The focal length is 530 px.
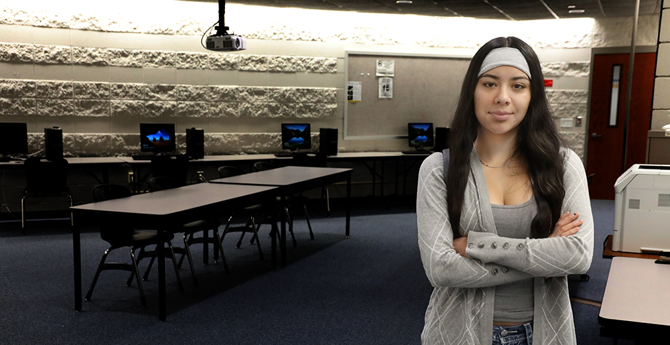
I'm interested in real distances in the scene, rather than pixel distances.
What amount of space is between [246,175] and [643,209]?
141 inches

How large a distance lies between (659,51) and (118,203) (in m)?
3.83

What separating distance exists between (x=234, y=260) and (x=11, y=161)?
3046 mm

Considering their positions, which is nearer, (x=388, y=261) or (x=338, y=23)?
(x=388, y=261)

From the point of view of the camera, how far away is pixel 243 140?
23.9ft

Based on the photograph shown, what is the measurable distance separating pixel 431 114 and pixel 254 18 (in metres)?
3.03

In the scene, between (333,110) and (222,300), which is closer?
(222,300)

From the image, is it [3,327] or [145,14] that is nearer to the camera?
[3,327]

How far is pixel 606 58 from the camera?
26.0 feet

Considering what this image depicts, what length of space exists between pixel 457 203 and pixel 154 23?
253 inches

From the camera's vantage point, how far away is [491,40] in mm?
1220

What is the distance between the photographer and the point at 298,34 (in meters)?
7.38

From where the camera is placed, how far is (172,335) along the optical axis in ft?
10.3

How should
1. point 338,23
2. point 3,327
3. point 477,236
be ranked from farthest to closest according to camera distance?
point 338,23 → point 3,327 → point 477,236

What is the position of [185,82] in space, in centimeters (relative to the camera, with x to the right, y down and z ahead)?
(-197, -118, 694)

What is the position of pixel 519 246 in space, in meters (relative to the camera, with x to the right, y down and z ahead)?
(0.40, 0.16, 1.13)

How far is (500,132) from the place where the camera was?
1.15 meters

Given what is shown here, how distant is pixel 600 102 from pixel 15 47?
317 inches

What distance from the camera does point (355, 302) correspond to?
12.3 feet

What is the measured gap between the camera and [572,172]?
1218mm

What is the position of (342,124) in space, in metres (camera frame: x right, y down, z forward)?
(0.10, -0.72, 7.83)

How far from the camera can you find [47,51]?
249 inches

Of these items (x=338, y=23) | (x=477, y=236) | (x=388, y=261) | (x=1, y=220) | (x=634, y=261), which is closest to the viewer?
(x=477, y=236)
